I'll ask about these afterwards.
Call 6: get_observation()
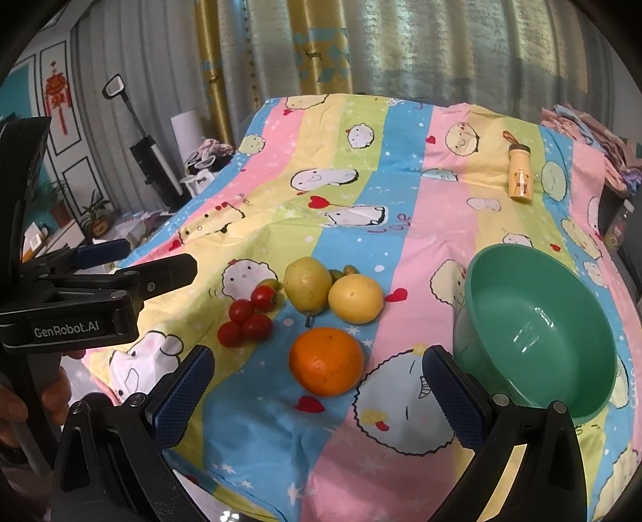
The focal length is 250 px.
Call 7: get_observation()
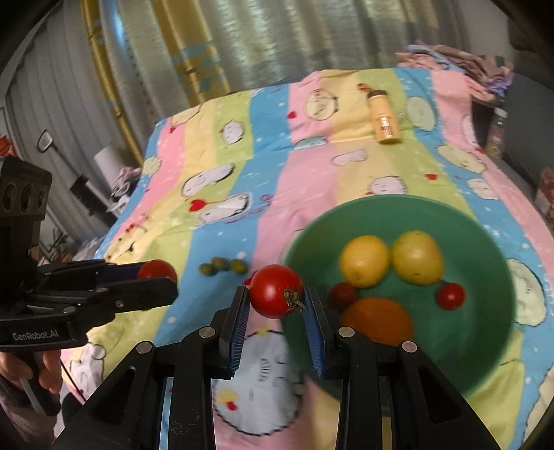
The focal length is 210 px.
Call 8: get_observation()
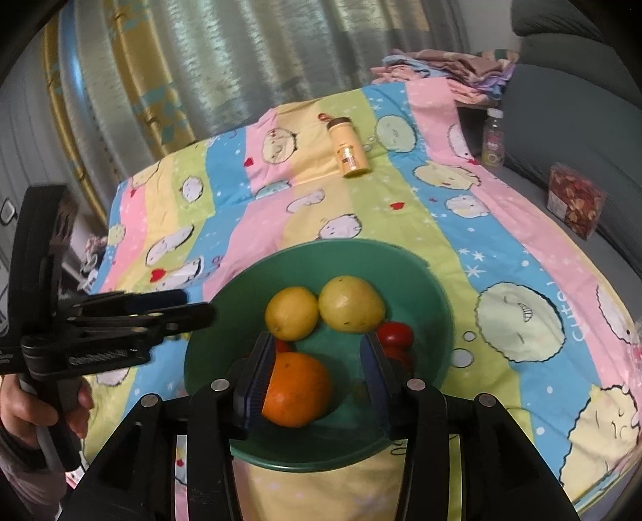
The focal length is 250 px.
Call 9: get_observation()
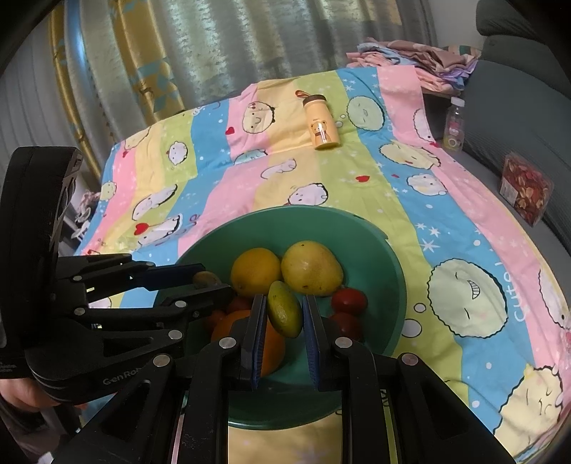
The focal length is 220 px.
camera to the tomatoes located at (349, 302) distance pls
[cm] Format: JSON {"result_cm": 19.5}
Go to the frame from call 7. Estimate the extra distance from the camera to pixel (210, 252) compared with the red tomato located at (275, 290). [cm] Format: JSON {"result_cm": 21.5}
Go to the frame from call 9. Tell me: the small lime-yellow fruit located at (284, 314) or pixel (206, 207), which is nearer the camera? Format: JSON {"result": "small lime-yellow fruit located at (284, 314)"}
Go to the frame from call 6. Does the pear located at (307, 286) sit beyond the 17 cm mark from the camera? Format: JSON {"result": true}
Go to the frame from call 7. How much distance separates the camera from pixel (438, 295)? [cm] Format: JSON {"result_cm": 16.9}
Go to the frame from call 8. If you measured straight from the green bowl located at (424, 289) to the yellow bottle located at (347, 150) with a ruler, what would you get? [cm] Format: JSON {"result_cm": 42.7}
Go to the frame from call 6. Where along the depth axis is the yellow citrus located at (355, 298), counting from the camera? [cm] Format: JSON {"result_cm": 24.6}
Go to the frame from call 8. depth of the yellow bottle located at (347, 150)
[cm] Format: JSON {"result_cm": 49.8}
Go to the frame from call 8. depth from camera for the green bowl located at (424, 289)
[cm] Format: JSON {"result_cm": 18.2}
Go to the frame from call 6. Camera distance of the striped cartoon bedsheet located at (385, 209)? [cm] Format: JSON {"result_cm": 41.8}
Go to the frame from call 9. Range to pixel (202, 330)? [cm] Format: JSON {"result_cm": 20.7}
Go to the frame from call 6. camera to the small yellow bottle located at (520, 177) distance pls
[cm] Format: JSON {"result_cm": 40.3}
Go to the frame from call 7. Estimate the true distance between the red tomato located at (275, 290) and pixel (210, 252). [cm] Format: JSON {"result_cm": 23.8}
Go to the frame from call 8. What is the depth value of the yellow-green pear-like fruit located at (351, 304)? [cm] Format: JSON {"result_cm": 22.1}
